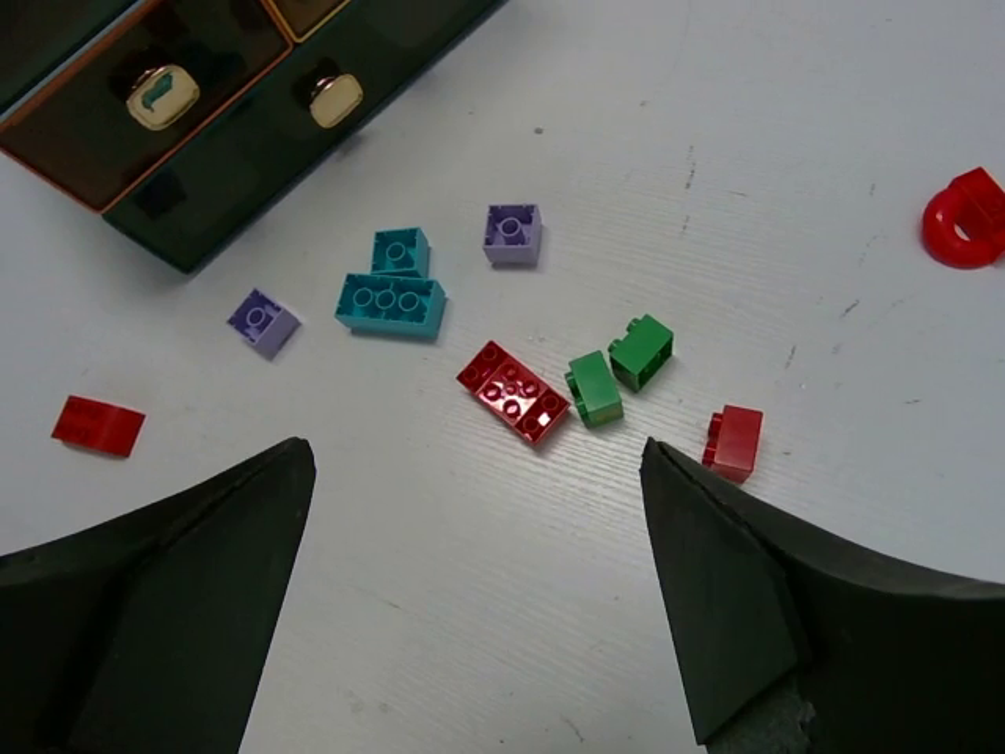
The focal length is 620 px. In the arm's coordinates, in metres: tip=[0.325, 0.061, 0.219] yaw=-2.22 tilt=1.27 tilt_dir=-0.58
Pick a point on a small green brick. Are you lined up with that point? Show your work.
Small green brick: pixel (644, 349)
Where the gripper would land, going straight down: (572, 550)
Error right in the image ≈ 0.047 m
Error up in the image ≈ 0.100 m
Image right, in the arm's axes = (cos(yaw), sin(yaw)) = (cos(-2.22), sin(-2.22)) = (-0.605, -0.797)
Image up, in the arm's axes = (-sin(yaw), cos(yaw)) = (0.797, -0.605)
Move = error right × image right + error up × image up = 0.047 × (-0.605, -0.797) + 0.100 × (0.797, -0.605) = (0.051, -0.098) m
New position = tip + move = (0.325, 0.061) + (0.051, -0.098) = (0.376, -0.037) m
Length of the move = √(0.051² + (-0.098)²) = 0.110 m
Lined up (within 0.02 m)? 0.110 ≥ 0.02, so no
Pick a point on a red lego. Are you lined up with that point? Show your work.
Red lego: pixel (511, 391)
Where the gripper would land, going straight down: (572, 550)
Error right in the image ≈ -0.029 m
Error up in the image ≈ 0.086 m
Image right, in the arm's axes = (cos(yaw), sin(yaw)) = (cos(-2.22), sin(-2.22)) = (-0.605, -0.797)
Image up, in the arm's axes = (-sin(yaw), cos(yaw)) = (0.797, -0.605)
Move = error right × image right + error up × image up = -0.029 × (-0.605, -0.797) + 0.086 × (0.797, -0.605) = (0.086, -0.029) m
New position = tip + move = (0.325, 0.061) + (0.086, -0.029) = (0.411, 0.032) m
Length of the move = √(0.086² + (-0.029)²) = 0.091 m
Lined up (within 0.02 m)? 0.091 ≥ 0.02, so no
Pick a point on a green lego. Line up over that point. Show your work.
Green lego: pixel (591, 384)
Where the gripper would land, going straight down: (572, 550)
Error right in the image ≈ 0.018 m
Error up in the image ≈ 0.083 m
Image right, in the arm's axes = (cos(yaw), sin(yaw)) = (cos(-2.22), sin(-2.22)) = (-0.605, -0.797)
Image up, in the arm's axes = (-sin(yaw), cos(yaw)) = (0.797, -0.605)
Move = error right × image right + error up × image up = 0.018 × (-0.605, -0.797) + 0.083 × (0.797, -0.605) = (0.055, -0.065) m
New position = tip + move = (0.325, 0.061) + (0.055, -0.065) = (0.380, -0.004) m
Length of the move = √(0.055² + (-0.065)²) = 0.085 m
Lined up to begin with (within 0.02 m)? 0.085 ≥ 0.02, so no
